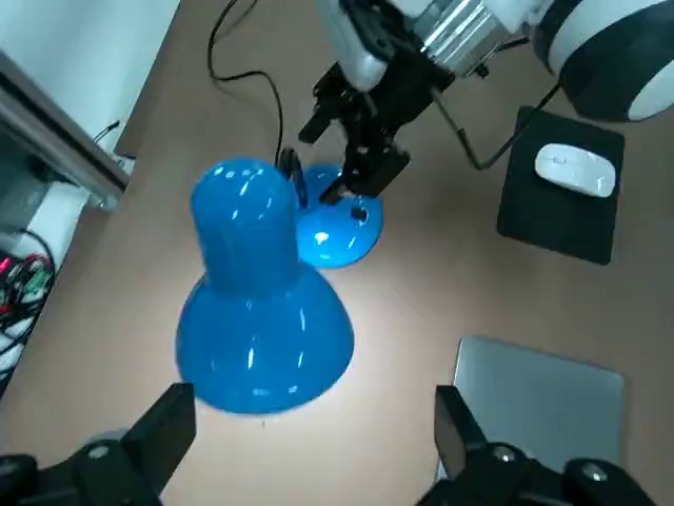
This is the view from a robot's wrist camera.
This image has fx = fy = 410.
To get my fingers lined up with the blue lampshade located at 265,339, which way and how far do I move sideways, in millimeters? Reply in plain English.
Relative to the jaws, the side-to-side position of the blue lampshade located at 265,339 is 31mm to the left.

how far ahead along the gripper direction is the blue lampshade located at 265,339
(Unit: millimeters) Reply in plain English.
The approach-axis offset between the TCP and the blue lampshade located at 265,339 is 59mm.

